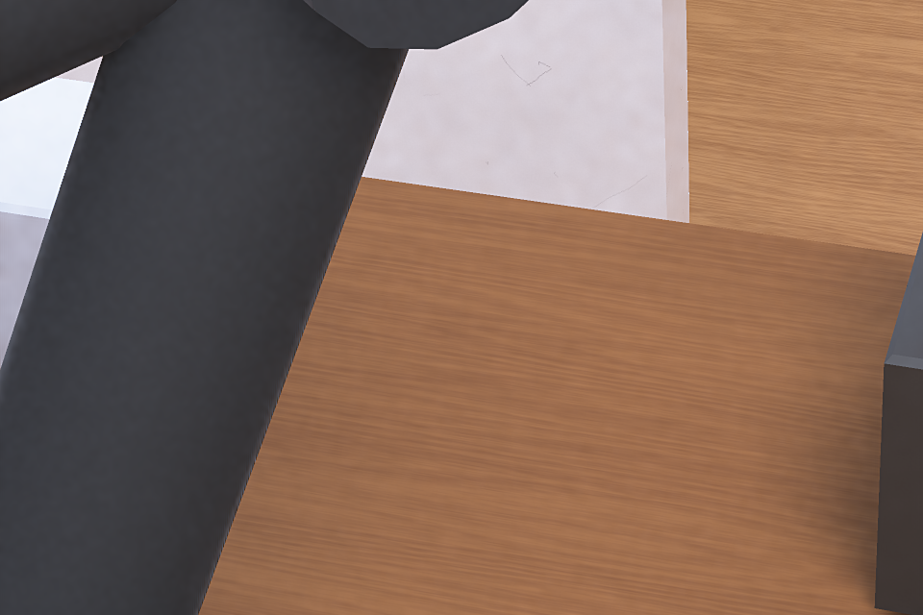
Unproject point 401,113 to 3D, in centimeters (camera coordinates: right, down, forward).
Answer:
(-3.2, -10.5, 174.6)

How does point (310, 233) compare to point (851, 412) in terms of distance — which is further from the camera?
point (851, 412)

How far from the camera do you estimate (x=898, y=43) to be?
2.282 meters

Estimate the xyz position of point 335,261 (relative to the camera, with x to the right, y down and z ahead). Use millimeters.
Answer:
(-42, -15, 1072)

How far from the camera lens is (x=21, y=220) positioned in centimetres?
96.9

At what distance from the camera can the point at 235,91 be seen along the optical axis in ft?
2.094

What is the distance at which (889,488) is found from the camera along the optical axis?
0.905m

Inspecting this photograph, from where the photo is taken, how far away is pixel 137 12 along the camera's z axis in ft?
2.092

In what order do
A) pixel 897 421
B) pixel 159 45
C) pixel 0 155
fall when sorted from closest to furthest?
pixel 159 45 < pixel 897 421 < pixel 0 155

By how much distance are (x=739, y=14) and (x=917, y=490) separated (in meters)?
1.441

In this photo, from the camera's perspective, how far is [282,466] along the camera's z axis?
3.283ft

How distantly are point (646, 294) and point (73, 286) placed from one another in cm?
40.8

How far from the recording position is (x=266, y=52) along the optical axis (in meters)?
0.635

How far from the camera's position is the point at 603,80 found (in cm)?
169.0

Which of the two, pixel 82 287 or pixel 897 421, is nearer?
pixel 82 287

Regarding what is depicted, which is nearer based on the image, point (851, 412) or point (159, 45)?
point (159, 45)

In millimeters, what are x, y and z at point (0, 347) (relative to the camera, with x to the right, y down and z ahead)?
(-144, 12, 1010)

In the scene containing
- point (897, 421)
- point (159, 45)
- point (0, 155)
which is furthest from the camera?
point (0, 155)

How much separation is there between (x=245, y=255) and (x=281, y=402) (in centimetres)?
36.9

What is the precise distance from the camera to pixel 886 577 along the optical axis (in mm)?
929

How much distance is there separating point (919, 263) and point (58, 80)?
28.4 cm

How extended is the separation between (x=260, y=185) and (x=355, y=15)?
4.8cm

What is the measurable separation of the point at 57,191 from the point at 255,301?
12.61 inches
